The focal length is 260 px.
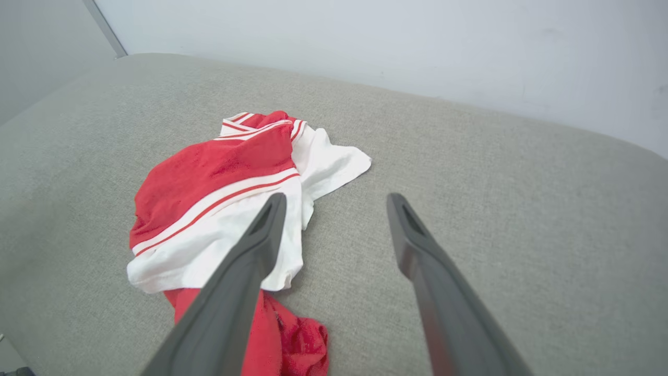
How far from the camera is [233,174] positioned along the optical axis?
245mm

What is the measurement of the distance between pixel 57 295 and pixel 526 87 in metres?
0.74

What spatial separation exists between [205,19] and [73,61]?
1.812 feet

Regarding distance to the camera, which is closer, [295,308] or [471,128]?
[295,308]

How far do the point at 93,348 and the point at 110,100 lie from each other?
420 mm

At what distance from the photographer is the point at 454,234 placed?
0.24 metres

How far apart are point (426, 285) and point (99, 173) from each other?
0.42 metres

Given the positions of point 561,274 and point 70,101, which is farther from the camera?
point 70,101

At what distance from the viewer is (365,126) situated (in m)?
0.35

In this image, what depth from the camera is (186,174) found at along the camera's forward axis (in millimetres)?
240

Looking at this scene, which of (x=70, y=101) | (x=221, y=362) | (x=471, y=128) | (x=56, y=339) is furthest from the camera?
(x=70, y=101)

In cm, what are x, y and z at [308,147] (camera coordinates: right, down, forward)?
(-2.7, -4.3, 29.6)

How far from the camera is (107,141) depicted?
36.3cm

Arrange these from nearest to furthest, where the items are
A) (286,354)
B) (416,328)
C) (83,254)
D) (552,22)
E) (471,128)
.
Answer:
(286,354), (416,328), (83,254), (471,128), (552,22)

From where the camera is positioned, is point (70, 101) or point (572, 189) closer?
point (572, 189)

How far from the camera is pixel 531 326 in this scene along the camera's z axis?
0.19 metres

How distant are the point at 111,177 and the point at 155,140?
0.07m

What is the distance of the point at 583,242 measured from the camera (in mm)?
231

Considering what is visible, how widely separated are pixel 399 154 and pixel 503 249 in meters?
0.14

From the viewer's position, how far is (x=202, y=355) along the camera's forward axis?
5.3cm

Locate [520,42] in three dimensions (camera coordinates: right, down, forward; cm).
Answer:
(32.0, -24.2, 42.1)

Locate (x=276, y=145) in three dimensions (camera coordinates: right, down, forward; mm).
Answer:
(-58, -41, 267)

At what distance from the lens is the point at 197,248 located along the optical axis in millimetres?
211
